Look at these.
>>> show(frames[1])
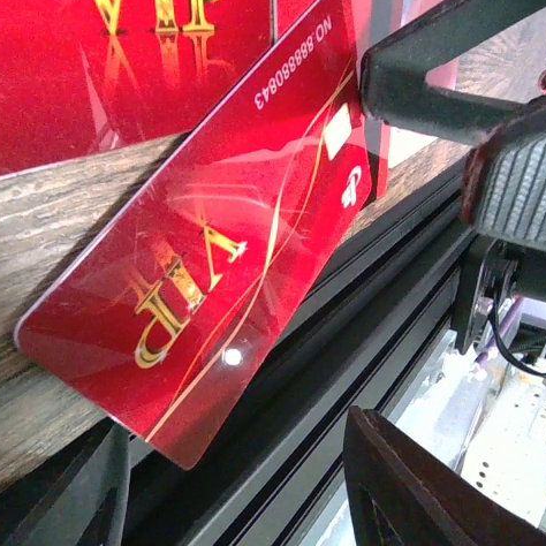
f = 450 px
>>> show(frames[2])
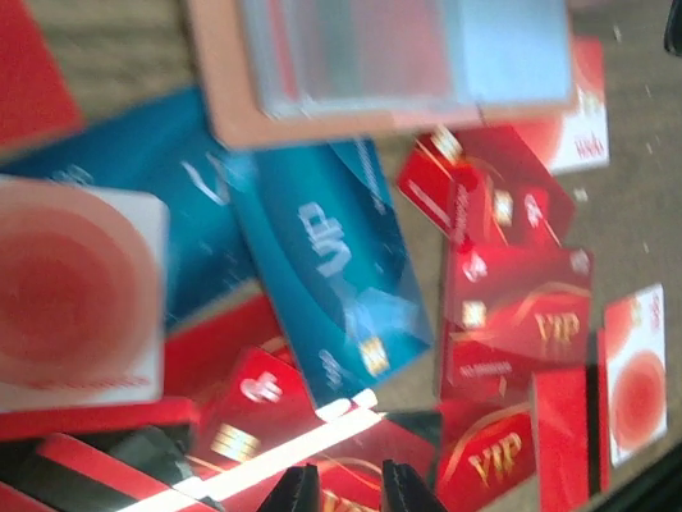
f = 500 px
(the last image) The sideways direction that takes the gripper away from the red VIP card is left.
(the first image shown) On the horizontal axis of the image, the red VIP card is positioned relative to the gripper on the left.
